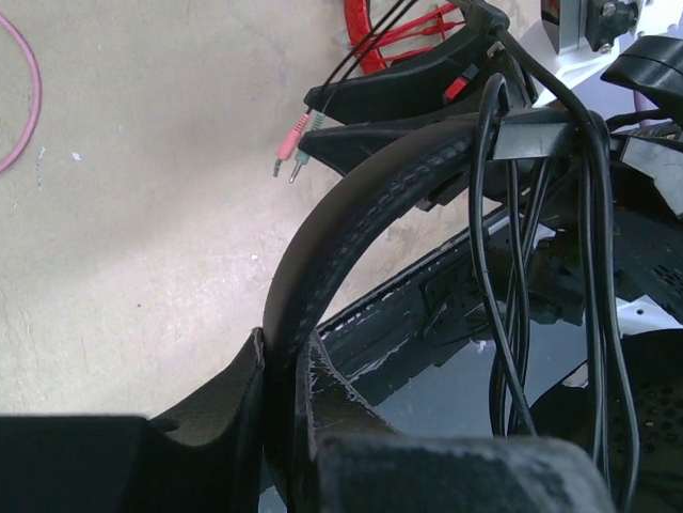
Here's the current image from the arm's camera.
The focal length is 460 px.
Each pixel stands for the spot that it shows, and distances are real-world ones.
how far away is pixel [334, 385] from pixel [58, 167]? It comes to 12.4 inches.
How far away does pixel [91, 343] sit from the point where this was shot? Around 13.7 inches.
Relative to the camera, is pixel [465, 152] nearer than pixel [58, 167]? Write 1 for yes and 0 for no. 1
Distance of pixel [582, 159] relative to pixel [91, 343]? Best guess: 14.0 inches.
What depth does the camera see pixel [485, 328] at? Its depth is about 24.1 inches.
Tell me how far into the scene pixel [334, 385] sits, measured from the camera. Estimated at 3.8 inches.
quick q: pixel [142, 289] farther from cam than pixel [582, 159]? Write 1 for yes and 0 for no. 1
